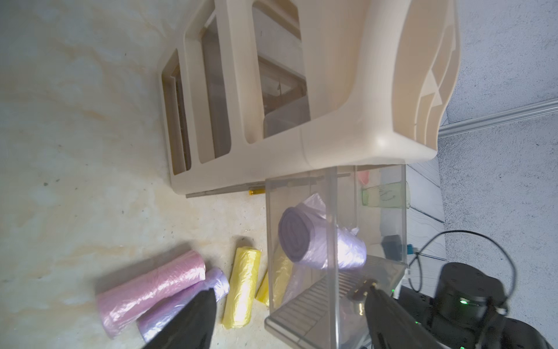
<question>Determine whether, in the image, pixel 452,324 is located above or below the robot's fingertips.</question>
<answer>Below.</answer>
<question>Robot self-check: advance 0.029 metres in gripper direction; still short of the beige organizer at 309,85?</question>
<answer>Yep.</answer>
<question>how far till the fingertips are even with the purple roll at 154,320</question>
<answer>0.059 metres.</answer>
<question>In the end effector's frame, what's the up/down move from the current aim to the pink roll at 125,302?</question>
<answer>Down: 0.090 metres.</answer>
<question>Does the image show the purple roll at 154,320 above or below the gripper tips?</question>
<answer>Below.</answer>
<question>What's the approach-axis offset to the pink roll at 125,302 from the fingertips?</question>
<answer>0.057 metres.</answer>
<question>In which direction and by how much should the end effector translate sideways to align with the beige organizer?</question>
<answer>Right: 0.013 metres.</answer>
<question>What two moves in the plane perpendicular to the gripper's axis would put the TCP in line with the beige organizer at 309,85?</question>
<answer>Right: 0.013 metres; up: 0.085 metres.</answer>
